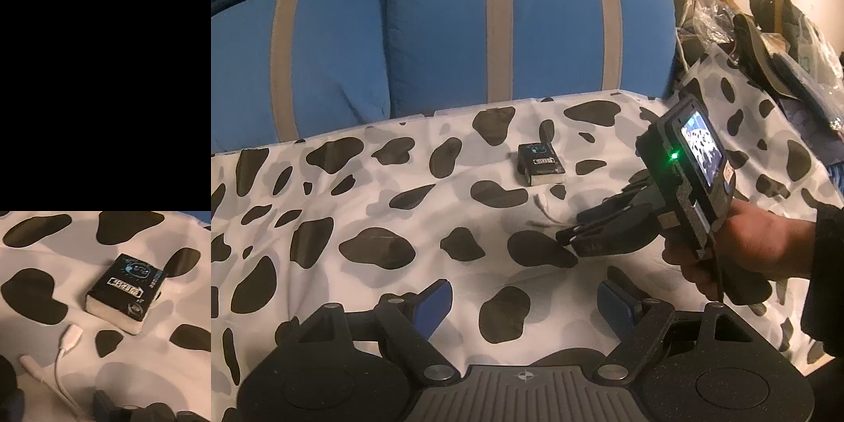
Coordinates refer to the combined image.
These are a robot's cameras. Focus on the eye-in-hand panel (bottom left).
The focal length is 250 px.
Report the depth value at the small black box @ (126,294). Reply in plain English.
Answer:
20.7 cm from the camera.
Work out how far the spot at (38,405) is from the camera's viewpoint. Reply in plain English.
Answer:
Roughly 15.1 cm.
Say the depth of the spot at (185,384). Reply in plain English.
Answer:
About 17.5 cm from the camera.
Along the viewing direction, how far away is the spot at (192,216)? Reply in plain English.
Answer:
I'd estimate 30.1 cm.
When you look at this photo, can you tell me which of the two, the spot at (48,375) or the spot at (24,225), is positioned farther away from the camera that took it? Reply in plain English.
Answer:
The spot at (24,225) is the more distant one.
Not the pixel distance, the real one: how far is the spot at (198,411) from the small black box @ (126,294)? Reply in plain English.
Answer:
About 10.6 cm, straight-line.
Which lies at the greater depth: the spot at (198,411) or the spot at (186,279)? Reply in plain English.
Answer:
The spot at (186,279), by depth.
